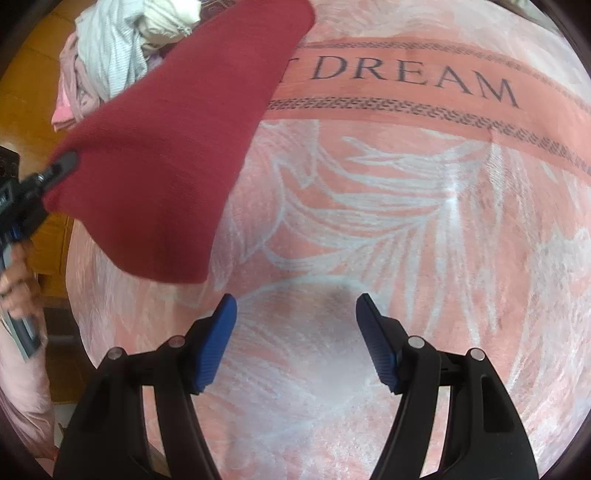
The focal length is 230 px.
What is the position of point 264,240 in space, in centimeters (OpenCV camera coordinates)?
(-2.4, -0.1, 17.1)

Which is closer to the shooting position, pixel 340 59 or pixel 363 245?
pixel 363 245

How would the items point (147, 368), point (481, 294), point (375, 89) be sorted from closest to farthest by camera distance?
point (147, 368), point (481, 294), point (375, 89)

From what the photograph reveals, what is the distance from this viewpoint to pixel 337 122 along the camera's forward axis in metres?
0.156

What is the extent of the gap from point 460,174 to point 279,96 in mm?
175

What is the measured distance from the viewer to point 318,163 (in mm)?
160

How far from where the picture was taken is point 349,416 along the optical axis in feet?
0.385

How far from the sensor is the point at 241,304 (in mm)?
169

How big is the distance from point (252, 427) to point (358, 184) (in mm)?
211

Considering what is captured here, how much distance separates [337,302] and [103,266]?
405mm

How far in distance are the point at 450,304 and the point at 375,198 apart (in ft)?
0.270

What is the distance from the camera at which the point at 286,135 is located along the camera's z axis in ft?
0.580

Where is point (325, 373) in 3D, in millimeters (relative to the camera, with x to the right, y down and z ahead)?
(20, 87, 132)

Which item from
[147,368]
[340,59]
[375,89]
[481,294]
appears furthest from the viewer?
[340,59]

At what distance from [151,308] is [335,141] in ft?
0.825

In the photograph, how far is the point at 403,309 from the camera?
0.395 feet

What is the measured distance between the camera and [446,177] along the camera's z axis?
119 millimetres

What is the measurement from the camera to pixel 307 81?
178 mm

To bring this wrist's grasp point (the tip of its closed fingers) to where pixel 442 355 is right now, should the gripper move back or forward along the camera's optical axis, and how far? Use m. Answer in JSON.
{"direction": "back", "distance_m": 0.062}

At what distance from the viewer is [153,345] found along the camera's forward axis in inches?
8.07

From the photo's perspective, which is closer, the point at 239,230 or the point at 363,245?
the point at 363,245

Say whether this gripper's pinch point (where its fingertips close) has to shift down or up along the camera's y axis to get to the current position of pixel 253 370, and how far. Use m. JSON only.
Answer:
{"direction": "down", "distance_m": 0.063}

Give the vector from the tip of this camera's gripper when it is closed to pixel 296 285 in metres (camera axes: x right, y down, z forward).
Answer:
(-0.001, -0.007, 0.024)

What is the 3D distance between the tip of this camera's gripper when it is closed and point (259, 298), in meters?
0.045

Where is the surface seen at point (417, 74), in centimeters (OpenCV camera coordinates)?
(10.6, -14.6, 13.5)

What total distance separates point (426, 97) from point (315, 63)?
12.0 centimetres

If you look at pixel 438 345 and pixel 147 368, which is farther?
pixel 438 345
